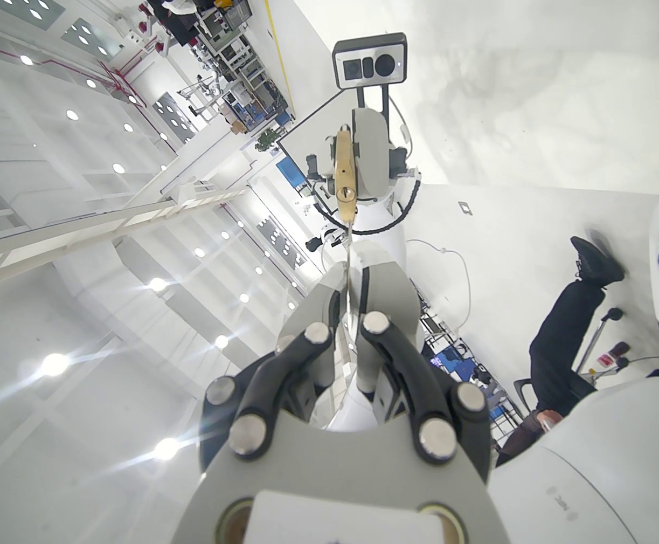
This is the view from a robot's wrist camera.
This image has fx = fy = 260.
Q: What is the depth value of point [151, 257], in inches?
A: About 158.6 inches.
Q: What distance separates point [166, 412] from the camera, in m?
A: Roughly 3.358 meters.
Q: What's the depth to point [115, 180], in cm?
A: Approximately 389.2 centimeters.
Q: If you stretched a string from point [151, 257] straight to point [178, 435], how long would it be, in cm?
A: approx 259.0 centimeters
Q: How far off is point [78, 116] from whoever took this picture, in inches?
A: I'd say 147.9 inches.
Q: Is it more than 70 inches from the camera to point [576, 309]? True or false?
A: false
